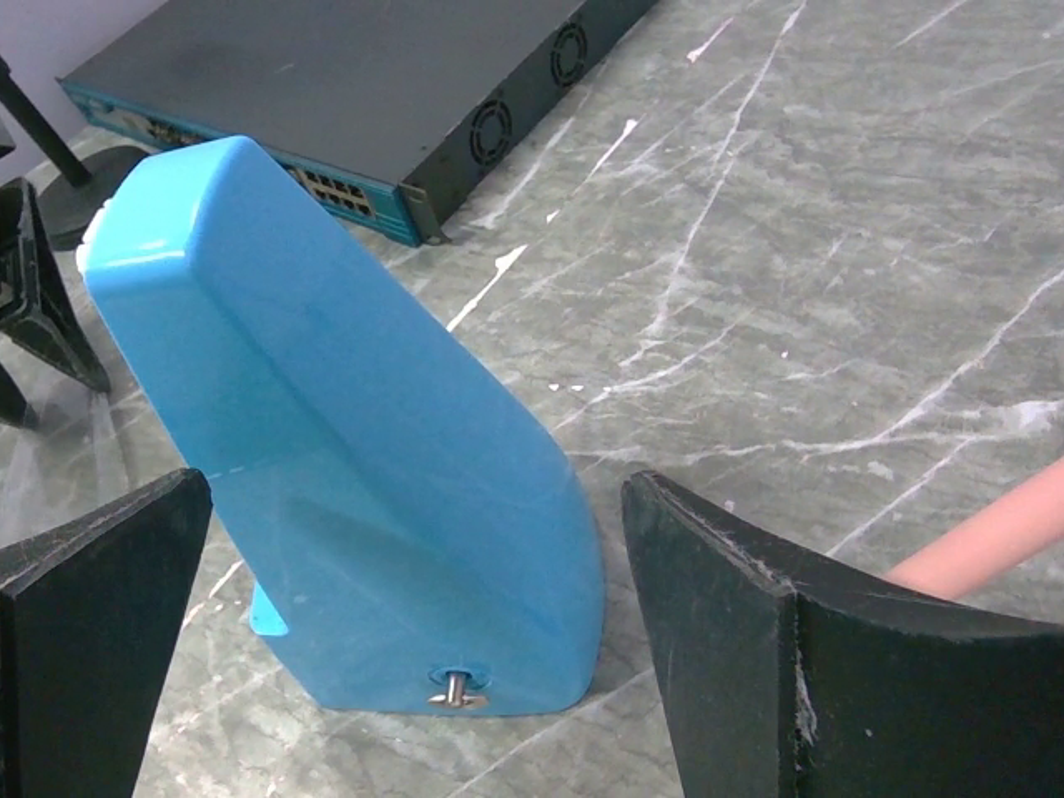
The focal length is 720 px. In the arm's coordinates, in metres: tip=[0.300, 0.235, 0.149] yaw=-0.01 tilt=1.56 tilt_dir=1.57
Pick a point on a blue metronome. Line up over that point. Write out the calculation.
Blue metronome: pixel (401, 506)
Where the gripper would land: (491, 603)
Gap right in the picture ≈ -0.009 m
Gap up in the picture ≈ 0.006 m
Picture right, in the arm's axes = (cos(yaw), sin(yaw)) = (cos(-0.01), sin(-0.01)) = (1.000, -0.010)
Picture up, in the arm's axes = (-sin(yaw), cos(yaw)) = (0.010, 1.000)
Move = gap right × picture right + gap up × picture up = -0.009 × (1.000, -0.010) + 0.006 × (0.010, 1.000) = (-0.009, 0.006) m
New position = tip + move = (0.300, 0.235) + (-0.009, 0.006) = (0.291, 0.241) m
Distance to move = √((-0.009)² + 0.006²) = 0.011 m
Lined up to begin with (within 0.02 m)? 0.011 < 0.02, so yes
